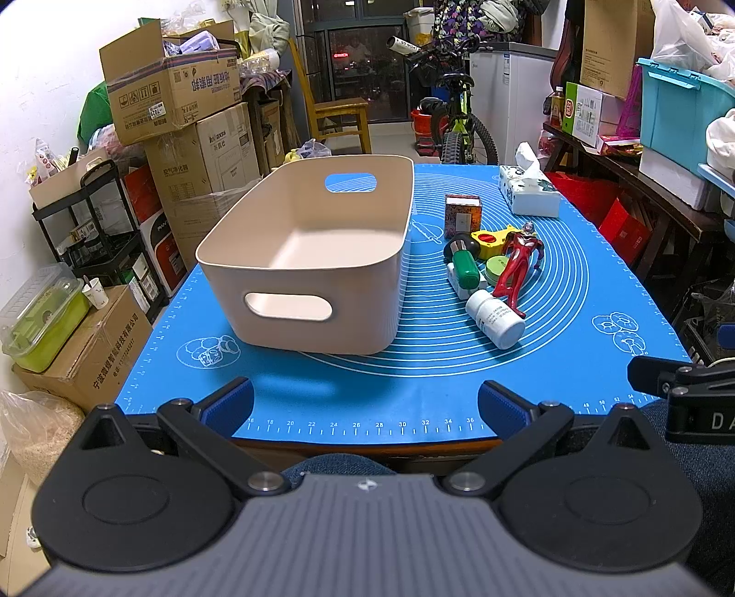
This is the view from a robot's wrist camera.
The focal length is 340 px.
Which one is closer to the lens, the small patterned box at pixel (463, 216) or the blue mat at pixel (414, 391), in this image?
the blue mat
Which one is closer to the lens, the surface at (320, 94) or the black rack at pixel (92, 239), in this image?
the black rack at pixel (92, 239)
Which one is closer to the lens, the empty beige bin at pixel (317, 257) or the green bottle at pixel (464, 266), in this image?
the green bottle
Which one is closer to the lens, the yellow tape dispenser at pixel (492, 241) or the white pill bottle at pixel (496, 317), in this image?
the white pill bottle
